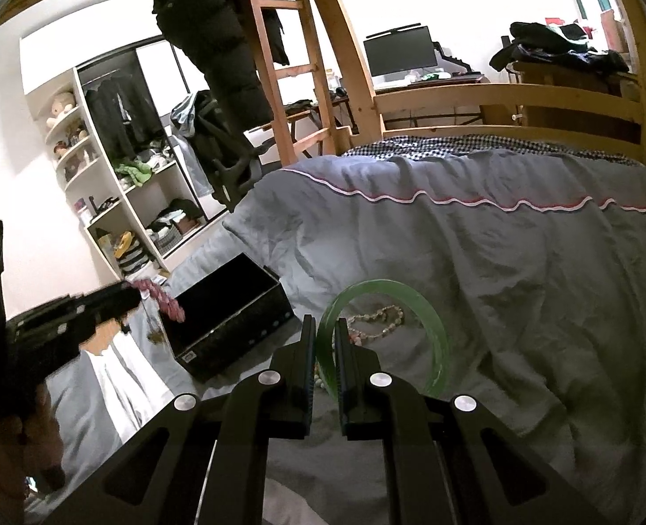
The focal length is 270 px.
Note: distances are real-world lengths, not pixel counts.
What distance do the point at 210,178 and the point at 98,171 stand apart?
1256 mm

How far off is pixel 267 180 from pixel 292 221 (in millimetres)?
124

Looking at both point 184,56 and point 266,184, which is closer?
point 266,184

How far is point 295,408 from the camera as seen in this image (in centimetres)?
7.4

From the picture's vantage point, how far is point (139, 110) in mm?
1612

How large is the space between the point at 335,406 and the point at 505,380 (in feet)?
0.57

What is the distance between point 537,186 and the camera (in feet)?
1.26

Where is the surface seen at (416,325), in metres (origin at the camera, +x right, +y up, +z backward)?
(0.112, -0.076, -0.309)

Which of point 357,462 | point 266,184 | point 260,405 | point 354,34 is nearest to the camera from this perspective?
point 260,405

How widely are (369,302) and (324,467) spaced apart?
0.22 meters

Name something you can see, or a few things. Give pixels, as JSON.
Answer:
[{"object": "green bangle", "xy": [432, 329]}, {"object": "pale bead strand", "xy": [382, 322]}]

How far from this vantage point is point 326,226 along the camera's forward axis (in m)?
0.51

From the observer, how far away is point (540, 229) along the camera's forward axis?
0.31m

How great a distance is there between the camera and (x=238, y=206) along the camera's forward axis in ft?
1.72

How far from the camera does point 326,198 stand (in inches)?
21.85

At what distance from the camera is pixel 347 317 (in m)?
0.36

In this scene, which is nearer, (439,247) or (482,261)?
(482,261)

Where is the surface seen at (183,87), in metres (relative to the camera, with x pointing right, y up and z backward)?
(-1.227, 1.531, -1.811)
